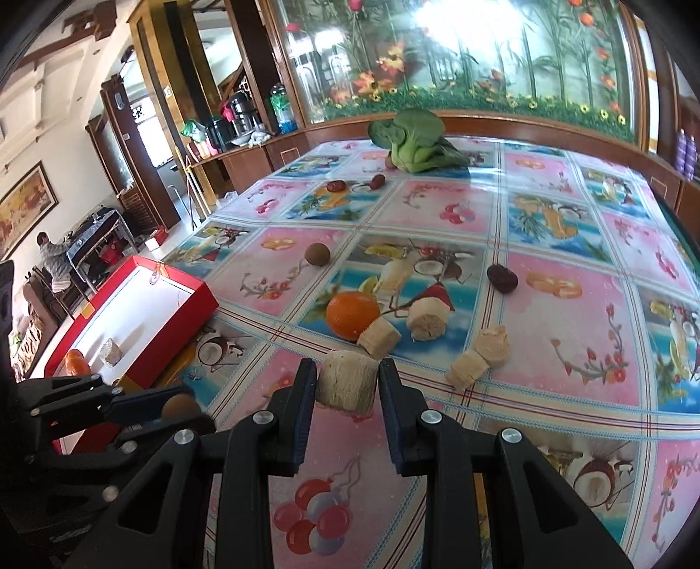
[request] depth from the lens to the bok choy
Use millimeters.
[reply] 342 mm
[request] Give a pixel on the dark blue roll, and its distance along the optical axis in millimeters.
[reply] Not in frame
